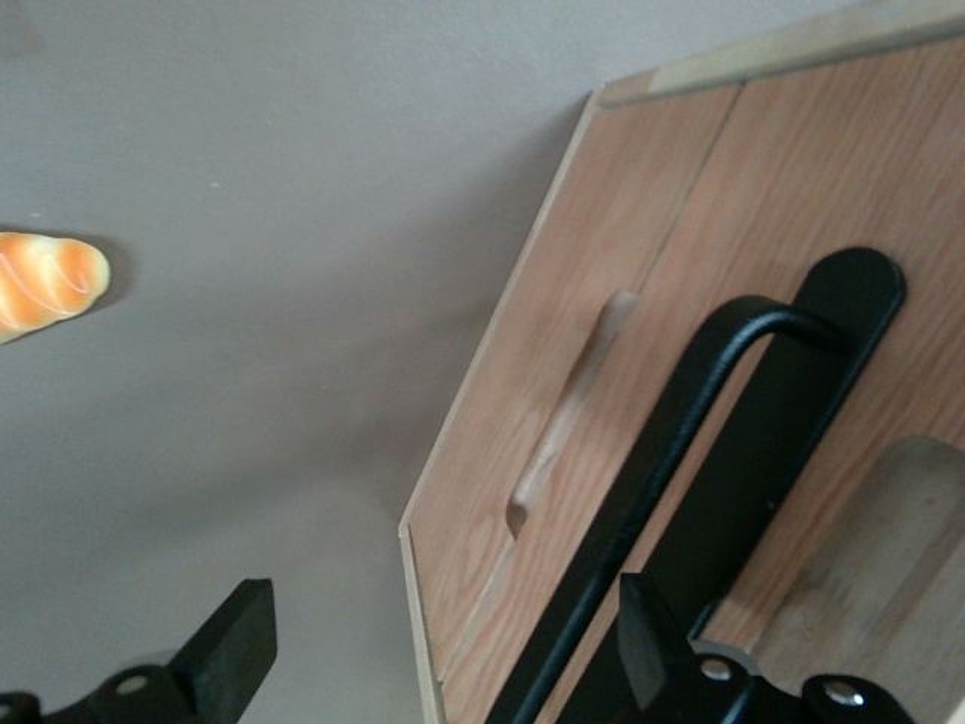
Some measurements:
Input: on the wrist cam picture how far up or down is the light beech-wood top drawer seen at (710, 349) from where the fingers aim
(in cm)
Output: up: 6.3 centimeters
Input: Align with the light beech-wood top drawer seen at (710, 349): left or right?
Output: right
